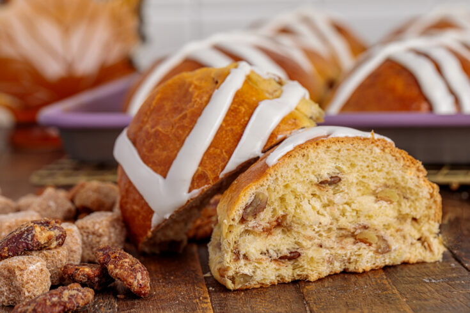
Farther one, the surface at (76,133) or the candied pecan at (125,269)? surface at (76,133)
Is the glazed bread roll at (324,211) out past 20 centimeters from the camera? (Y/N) Y
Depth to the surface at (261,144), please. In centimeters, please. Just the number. 40.2
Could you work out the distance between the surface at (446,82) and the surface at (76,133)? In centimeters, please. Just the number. 23.6
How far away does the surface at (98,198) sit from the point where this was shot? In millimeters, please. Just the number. 454
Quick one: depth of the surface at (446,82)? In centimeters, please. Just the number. 55.2
